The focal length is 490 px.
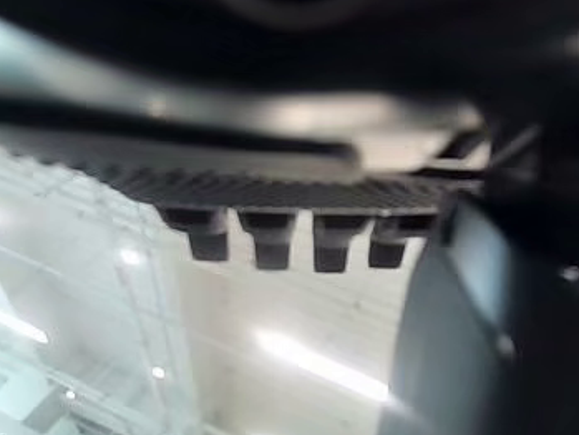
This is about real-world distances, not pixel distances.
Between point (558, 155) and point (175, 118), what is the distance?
0.122 feet

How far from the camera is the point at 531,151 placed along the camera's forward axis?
0.160 ft

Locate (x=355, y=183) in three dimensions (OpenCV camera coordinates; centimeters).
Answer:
(0.8, -0.4, 6.1)

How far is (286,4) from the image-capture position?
0.158ft

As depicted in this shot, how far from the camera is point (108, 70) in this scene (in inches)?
1.93

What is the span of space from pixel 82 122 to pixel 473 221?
39mm

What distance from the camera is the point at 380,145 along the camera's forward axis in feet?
0.17

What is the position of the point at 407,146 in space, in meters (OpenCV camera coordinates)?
(0.012, -0.007, 0.052)

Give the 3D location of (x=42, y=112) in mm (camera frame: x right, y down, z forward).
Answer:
(-24, -10, 52)

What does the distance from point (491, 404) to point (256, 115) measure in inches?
1.37

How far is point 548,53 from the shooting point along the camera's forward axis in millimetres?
46

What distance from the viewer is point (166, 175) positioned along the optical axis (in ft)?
0.21

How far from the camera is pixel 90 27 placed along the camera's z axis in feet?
0.16

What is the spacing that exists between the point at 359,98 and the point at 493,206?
16mm

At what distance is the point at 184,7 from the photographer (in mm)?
49

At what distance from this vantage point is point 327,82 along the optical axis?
0.05 meters
